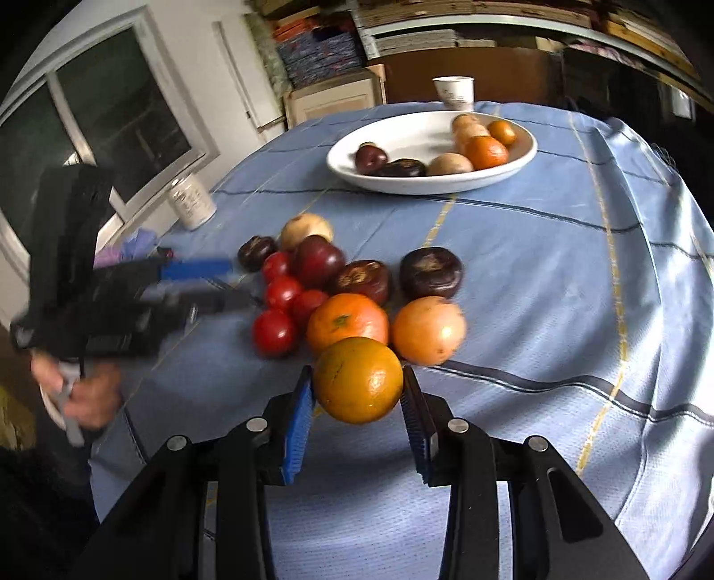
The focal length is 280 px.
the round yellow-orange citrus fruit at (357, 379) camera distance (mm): 98
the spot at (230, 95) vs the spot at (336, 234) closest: spot at (336, 234)
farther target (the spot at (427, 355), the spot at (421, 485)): spot at (427, 355)
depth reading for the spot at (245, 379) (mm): 175
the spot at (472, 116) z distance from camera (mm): 289
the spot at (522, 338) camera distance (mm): 140
